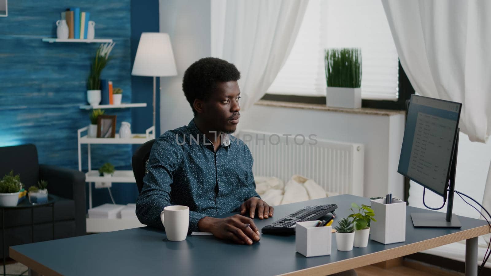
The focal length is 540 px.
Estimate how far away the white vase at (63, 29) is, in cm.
441.0
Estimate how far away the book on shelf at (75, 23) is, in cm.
443.8
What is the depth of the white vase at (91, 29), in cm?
453.9
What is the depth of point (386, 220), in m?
1.732
